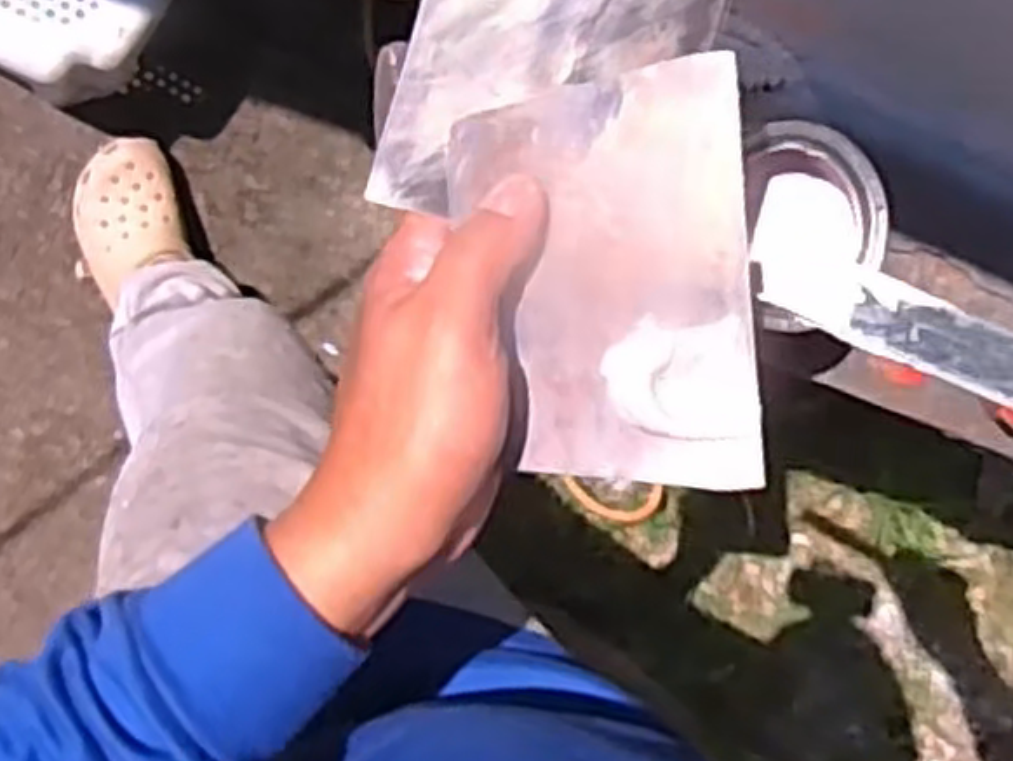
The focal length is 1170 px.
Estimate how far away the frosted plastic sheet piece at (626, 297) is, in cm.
38.6
